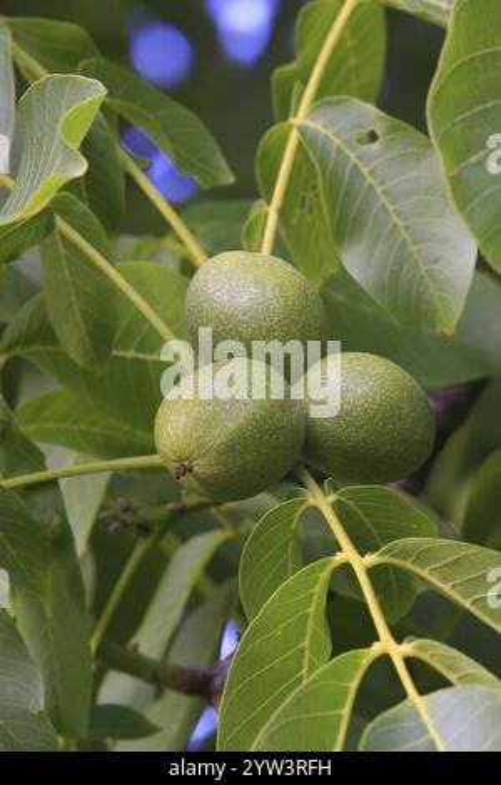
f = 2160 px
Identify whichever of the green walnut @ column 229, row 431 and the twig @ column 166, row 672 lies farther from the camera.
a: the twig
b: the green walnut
a
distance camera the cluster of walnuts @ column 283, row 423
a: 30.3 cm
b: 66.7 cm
b
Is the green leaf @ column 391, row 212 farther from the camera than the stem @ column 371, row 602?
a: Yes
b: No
a
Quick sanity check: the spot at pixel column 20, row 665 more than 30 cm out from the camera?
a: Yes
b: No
a
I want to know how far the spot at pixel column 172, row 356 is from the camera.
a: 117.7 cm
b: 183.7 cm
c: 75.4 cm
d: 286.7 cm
c
